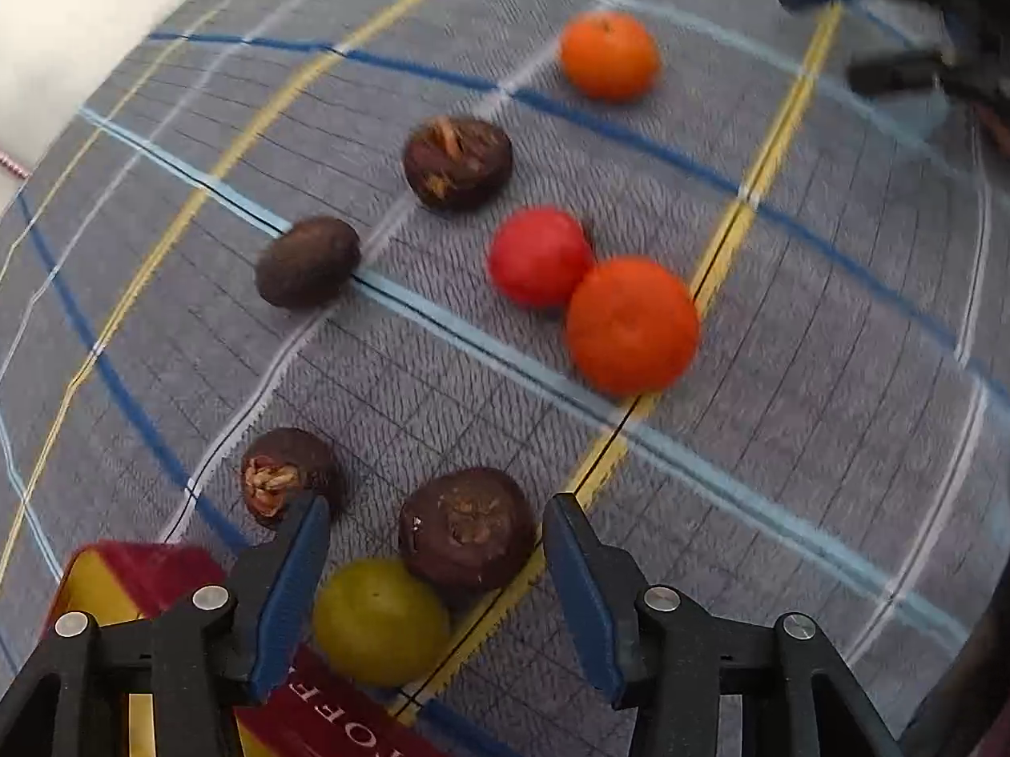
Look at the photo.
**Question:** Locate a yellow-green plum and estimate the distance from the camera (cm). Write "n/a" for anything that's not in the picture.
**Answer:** 380,621, 11.0 cm

